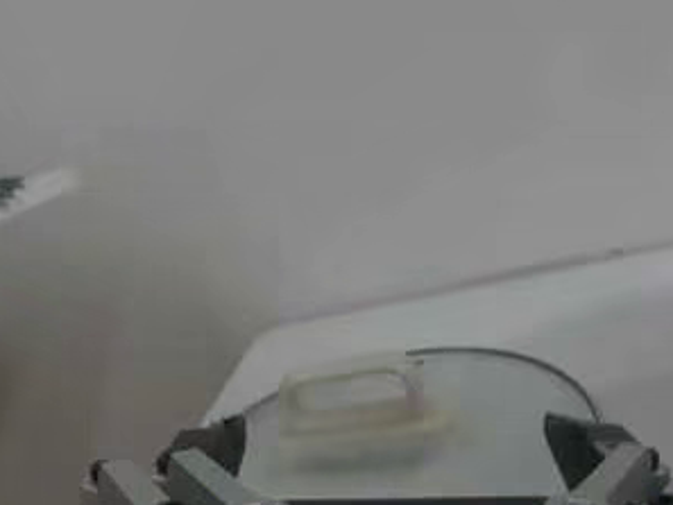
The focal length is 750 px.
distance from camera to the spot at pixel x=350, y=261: 0.722m
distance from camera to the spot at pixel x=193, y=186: 0.728m
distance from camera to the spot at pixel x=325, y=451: 0.461m
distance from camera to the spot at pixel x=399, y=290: 0.720m
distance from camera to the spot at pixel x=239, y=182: 0.718m
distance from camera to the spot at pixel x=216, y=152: 0.713m
